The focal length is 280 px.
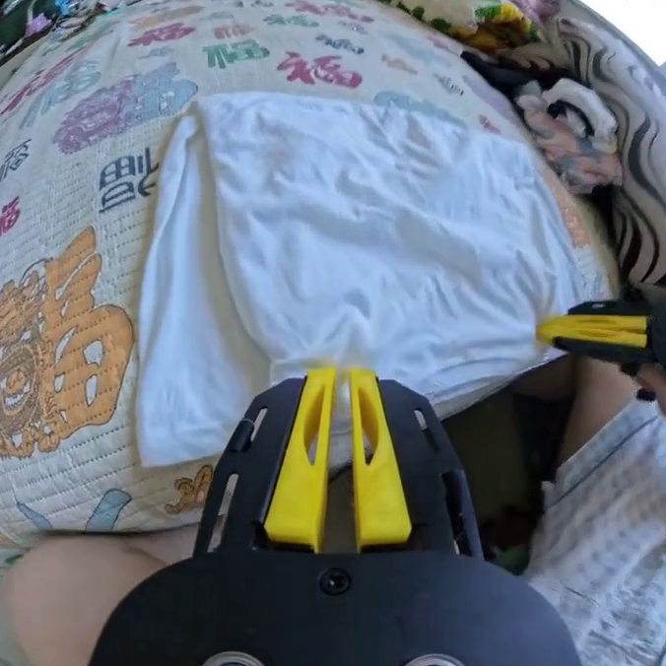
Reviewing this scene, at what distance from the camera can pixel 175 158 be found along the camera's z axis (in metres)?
0.20

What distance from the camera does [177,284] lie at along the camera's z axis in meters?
0.18

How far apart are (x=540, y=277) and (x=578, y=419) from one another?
0.22m

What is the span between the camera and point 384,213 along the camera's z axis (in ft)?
0.79

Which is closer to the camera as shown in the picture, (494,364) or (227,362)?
(227,362)

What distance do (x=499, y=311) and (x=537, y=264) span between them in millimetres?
113

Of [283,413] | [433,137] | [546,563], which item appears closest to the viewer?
[283,413]

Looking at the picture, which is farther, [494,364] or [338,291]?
[494,364]

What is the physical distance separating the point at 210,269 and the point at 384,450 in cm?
17.7

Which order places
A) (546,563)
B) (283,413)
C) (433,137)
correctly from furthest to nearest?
(433,137) > (546,563) > (283,413)

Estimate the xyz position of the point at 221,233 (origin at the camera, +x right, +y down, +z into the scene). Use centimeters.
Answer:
(-8.4, -7.6, 19.4)

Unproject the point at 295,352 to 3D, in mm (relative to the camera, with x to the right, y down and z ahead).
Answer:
(-26, 13, 186)

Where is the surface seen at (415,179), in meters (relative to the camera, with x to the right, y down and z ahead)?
(0.084, -0.163, 0.261)

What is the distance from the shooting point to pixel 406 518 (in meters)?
0.06

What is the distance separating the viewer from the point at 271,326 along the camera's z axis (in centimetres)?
18.5

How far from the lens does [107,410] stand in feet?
0.49

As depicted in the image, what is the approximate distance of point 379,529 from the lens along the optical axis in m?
0.06

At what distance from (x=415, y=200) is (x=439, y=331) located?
134 millimetres

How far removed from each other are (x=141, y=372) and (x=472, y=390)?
0.29m

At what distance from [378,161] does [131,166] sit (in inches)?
9.60

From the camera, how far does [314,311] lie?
201mm

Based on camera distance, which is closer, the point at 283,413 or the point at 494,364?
the point at 283,413

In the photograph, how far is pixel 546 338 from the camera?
0.846 ft
